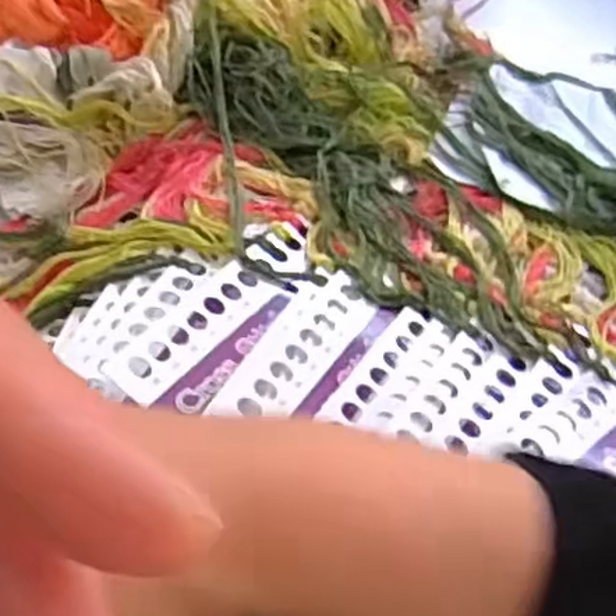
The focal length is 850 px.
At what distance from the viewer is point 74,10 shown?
0.612m

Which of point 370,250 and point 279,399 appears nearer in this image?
point 279,399

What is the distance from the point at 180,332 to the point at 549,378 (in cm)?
18.8

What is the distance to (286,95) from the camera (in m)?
0.554

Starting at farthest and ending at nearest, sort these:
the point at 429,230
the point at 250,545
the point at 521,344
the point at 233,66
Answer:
the point at 233,66 → the point at 429,230 → the point at 521,344 → the point at 250,545

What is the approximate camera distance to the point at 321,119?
553mm

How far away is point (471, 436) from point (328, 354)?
0.081 meters

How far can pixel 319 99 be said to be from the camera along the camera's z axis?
564mm

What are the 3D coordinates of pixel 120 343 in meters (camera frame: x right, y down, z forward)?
(-0.094, 0.018, 0.427)

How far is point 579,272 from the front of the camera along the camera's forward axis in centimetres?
47.6

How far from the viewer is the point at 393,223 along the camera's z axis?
1.577 feet

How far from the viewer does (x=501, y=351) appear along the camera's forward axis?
1.437 feet

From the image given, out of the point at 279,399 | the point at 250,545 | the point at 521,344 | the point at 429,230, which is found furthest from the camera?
the point at 429,230

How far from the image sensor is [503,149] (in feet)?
1.759

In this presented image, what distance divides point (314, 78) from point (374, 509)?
46.0 centimetres

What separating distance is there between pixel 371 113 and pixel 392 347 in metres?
0.194

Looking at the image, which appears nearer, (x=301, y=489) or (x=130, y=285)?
(x=301, y=489)

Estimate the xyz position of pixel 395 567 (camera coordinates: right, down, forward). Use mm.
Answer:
(15, 45, 145)

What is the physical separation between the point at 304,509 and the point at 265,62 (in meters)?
0.455

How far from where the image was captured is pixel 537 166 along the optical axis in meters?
0.528

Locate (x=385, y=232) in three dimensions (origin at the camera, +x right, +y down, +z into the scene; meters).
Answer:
(0.043, -0.042, 0.476)

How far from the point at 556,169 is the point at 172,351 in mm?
268
